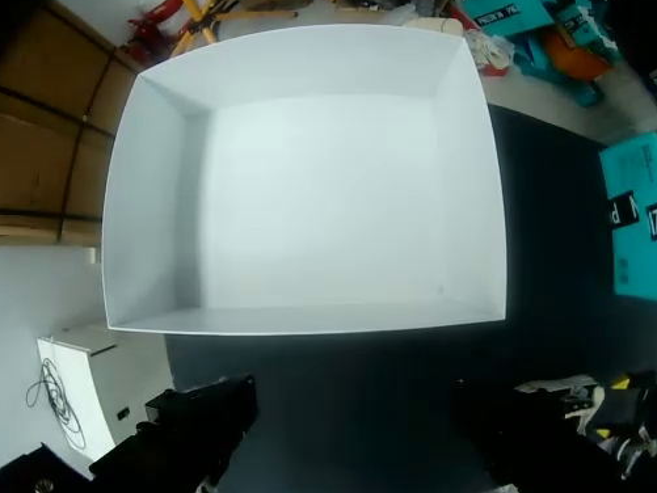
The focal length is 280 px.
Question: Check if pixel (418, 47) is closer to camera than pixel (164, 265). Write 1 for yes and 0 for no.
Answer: 1

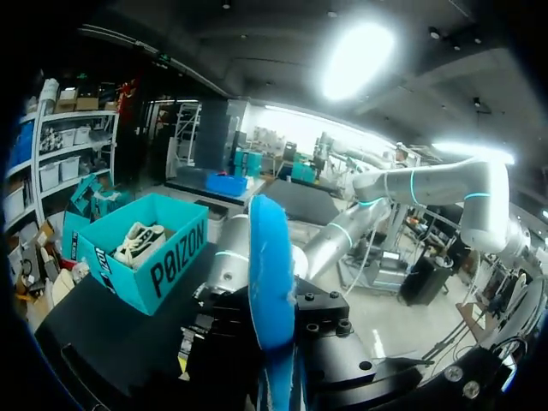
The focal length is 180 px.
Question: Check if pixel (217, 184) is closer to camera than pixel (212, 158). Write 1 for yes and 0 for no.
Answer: 1

